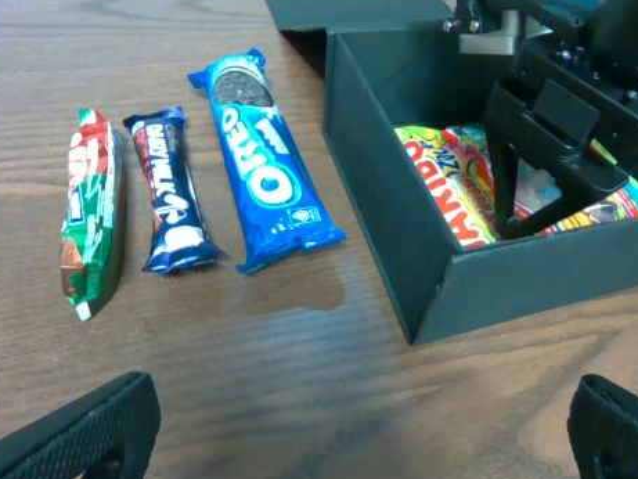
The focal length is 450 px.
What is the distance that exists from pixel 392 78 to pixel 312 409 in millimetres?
206

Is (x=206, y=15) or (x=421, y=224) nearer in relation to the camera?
(x=421, y=224)

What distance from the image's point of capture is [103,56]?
1.281 ft

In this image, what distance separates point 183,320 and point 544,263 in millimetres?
179

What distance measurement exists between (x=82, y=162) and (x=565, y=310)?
0.292 meters

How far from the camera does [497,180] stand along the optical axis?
0.749ft

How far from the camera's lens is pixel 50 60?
38.3 cm

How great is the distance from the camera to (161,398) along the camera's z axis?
212 millimetres

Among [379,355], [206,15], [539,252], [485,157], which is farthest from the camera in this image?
[206,15]

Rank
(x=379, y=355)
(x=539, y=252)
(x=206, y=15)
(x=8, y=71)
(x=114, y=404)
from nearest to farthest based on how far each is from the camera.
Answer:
(x=114, y=404) < (x=539, y=252) < (x=379, y=355) < (x=8, y=71) < (x=206, y=15)

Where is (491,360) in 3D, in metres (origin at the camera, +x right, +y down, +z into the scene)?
(0.091, 0.064, 0.228)

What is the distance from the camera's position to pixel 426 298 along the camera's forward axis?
201 millimetres

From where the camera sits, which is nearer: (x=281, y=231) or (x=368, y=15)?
(x=281, y=231)

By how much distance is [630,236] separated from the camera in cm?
19.7

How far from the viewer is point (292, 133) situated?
33.8cm

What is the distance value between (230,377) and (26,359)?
0.095m

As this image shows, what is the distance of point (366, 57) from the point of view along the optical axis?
10.79 inches

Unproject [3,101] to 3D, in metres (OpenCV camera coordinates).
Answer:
(-0.227, -0.100, 0.344)

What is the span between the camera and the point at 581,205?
0.183 meters

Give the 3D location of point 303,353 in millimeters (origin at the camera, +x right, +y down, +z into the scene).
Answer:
(-7, 57, 227)

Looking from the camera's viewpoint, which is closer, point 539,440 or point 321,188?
point 539,440

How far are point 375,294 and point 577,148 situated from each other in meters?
0.126

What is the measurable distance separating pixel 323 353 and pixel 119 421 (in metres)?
0.150
